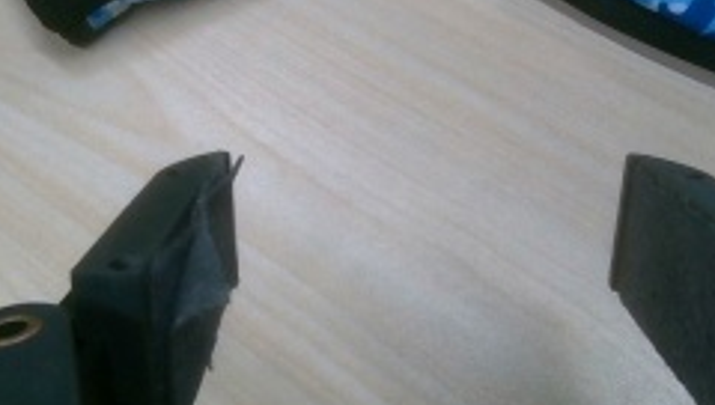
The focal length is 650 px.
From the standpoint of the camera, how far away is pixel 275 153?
0.497 feet

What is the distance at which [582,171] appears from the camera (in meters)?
0.14

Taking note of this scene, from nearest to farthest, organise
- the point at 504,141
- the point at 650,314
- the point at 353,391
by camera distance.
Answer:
the point at 650,314, the point at 353,391, the point at 504,141

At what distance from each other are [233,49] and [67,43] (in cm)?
4.5

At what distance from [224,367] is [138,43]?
88 millimetres

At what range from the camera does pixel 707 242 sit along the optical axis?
0.252 feet

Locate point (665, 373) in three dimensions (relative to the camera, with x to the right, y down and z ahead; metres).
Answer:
(0.059, 0.033, 0.125)

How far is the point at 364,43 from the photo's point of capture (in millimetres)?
163

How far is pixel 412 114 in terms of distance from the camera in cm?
15.4

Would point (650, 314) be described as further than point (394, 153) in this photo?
No

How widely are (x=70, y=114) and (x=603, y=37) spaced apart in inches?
5.30

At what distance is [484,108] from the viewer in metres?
0.15

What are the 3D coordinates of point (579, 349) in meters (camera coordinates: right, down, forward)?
(0.043, 0.029, 0.129)

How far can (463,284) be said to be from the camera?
0.14 metres

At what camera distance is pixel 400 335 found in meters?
0.13

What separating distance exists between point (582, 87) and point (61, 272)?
0.13 meters

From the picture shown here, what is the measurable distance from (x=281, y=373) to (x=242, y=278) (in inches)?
0.85

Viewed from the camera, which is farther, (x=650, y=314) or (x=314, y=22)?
(x=314, y=22)

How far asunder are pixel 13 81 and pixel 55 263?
0.178 ft

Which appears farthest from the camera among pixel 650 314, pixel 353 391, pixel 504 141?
pixel 504 141

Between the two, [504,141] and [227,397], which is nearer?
[227,397]

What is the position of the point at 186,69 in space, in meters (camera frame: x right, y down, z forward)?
(-0.043, -0.034, 0.163)

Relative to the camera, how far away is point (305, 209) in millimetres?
145
